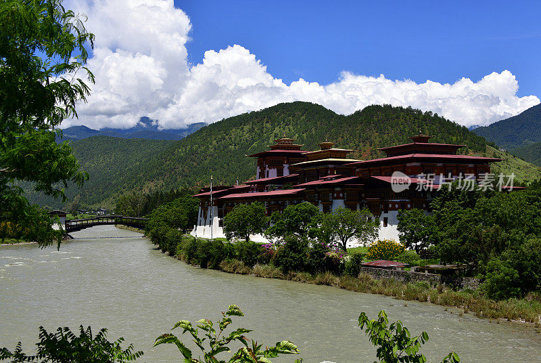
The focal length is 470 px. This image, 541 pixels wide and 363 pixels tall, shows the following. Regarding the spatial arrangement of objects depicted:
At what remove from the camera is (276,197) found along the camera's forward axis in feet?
251

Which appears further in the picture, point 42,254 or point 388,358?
point 42,254

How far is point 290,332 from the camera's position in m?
28.8

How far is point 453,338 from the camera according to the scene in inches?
1057

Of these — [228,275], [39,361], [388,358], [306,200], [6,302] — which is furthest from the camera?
[306,200]

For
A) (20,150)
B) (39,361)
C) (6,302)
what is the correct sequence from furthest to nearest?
(6,302)
(39,361)
(20,150)

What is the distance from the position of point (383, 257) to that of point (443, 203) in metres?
9.88

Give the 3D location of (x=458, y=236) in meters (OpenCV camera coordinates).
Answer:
(16.00, 4.68, 39.69)

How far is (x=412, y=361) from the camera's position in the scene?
7188 mm

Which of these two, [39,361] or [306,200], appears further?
[306,200]

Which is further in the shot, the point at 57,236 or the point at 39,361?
the point at 39,361

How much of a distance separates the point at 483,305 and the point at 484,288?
217 centimetres

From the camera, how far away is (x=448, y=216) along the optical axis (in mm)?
44312

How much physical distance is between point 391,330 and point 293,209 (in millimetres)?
48040

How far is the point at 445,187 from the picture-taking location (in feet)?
174

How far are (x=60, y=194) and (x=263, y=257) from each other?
4349 centimetres

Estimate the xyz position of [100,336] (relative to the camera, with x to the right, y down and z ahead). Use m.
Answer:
(-3.71, 3.39, 10.19)

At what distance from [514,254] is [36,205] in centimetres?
3303

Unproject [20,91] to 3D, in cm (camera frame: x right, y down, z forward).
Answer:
(-438, -158, 818)

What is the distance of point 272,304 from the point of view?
120 ft

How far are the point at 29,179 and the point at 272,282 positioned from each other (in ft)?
128

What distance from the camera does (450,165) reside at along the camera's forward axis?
70438 mm

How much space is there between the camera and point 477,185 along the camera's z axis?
5191 centimetres
